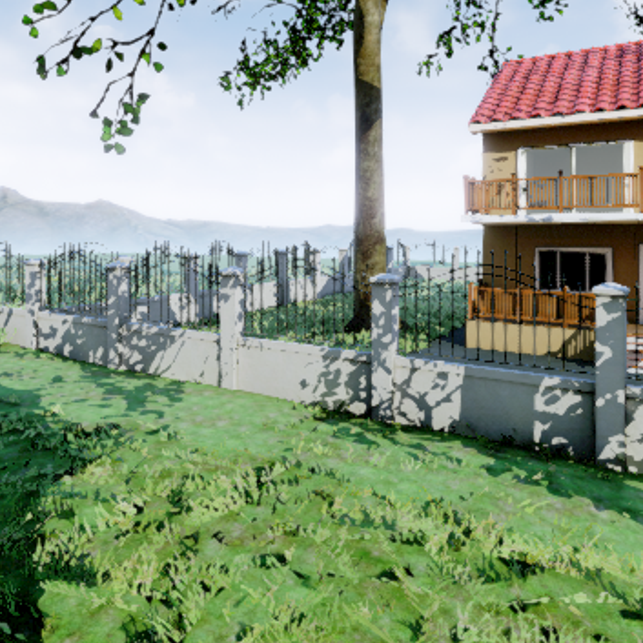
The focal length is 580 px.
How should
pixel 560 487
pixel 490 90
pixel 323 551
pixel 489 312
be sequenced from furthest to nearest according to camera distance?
pixel 490 90, pixel 489 312, pixel 560 487, pixel 323 551

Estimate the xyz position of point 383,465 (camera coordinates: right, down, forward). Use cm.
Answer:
(72, 177, 807)

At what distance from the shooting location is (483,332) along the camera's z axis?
58.2ft

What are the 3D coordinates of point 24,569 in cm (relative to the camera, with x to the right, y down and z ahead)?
(-266, 216, 525)

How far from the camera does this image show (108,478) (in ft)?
23.1

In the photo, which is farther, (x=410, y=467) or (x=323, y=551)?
(x=410, y=467)

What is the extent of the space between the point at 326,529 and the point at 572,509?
2.88 meters

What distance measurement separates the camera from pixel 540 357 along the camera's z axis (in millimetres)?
16795

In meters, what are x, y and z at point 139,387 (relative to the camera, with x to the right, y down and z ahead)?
(-3.62, 1.23, 11.34)

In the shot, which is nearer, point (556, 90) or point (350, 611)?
point (350, 611)

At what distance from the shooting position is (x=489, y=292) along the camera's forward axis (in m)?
17.6

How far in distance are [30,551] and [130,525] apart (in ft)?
3.11

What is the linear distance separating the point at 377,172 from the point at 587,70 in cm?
770

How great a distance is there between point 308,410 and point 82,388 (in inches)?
172

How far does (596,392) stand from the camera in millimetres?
8850

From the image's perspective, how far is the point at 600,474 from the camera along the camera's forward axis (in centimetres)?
825

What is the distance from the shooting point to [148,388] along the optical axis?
36.9 ft

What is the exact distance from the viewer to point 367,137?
18181mm

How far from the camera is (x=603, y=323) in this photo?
8667mm

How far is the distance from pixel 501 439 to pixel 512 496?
2162 millimetres

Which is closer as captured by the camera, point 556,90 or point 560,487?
point 560,487

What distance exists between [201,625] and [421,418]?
600 cm

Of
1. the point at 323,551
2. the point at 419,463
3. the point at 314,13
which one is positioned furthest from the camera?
the point at 314,13
